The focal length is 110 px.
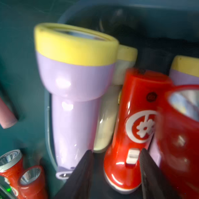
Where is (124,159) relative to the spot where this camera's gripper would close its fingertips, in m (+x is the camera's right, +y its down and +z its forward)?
(0.007, 0.003, 0.007)

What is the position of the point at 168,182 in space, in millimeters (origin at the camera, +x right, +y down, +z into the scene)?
(39, 44, 60)

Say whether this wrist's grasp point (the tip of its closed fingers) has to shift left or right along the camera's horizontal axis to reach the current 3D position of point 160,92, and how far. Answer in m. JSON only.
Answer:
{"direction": "right", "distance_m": 0.027}

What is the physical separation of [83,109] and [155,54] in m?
0.093

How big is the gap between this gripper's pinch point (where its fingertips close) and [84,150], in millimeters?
30

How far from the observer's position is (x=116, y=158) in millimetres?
106

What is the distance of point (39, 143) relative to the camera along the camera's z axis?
0.855 ft

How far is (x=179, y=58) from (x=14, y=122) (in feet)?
1.007

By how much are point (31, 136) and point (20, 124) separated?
0.037 metres

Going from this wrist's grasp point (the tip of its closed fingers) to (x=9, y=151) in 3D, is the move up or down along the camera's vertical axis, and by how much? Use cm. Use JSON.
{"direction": "down", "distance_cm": 6.8}

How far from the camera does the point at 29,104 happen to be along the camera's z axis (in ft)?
0.796

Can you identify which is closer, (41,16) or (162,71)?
(162,71)

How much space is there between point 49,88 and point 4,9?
0.772 ft

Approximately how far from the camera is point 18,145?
0.306 meters

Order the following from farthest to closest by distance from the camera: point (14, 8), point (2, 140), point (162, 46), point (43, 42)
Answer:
point (2, 140), point (14, 8), point (162, 46), point (43, 42)

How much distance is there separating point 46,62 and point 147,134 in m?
0.086

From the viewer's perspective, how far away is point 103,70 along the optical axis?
6.7cm

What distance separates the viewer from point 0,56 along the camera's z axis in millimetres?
246

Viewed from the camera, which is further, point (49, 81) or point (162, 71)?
point (162, 71)

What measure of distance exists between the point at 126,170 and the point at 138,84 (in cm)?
7.8

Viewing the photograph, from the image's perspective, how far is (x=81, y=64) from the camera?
61mm

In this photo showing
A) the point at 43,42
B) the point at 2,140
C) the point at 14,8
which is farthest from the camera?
the point at 2,140

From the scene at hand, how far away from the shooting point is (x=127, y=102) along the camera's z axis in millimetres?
85

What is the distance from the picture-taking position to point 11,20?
20.7 cm

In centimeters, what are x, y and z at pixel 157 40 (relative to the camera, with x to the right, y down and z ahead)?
(6.1, -5.8, 10.8)

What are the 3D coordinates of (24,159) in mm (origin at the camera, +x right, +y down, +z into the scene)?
(-184, 140, 308)
